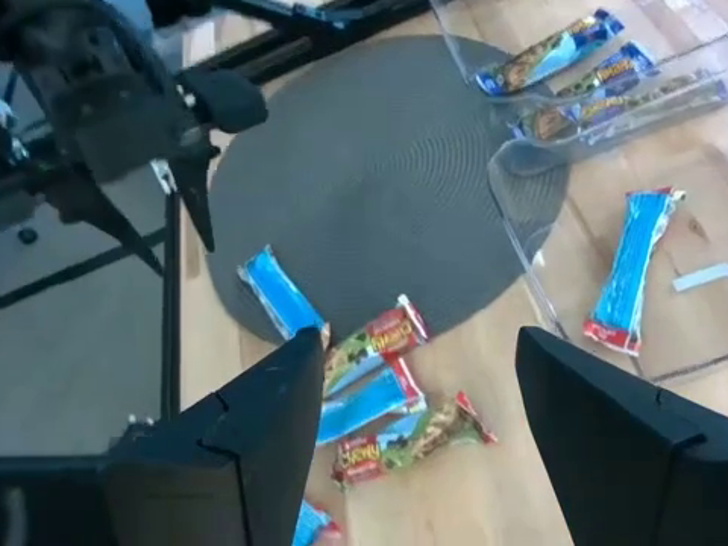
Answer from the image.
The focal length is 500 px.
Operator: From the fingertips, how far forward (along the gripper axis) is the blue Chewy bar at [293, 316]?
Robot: Around 282 mm
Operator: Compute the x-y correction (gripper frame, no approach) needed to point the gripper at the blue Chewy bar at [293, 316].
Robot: Left by 88 mm; down by 129 mm
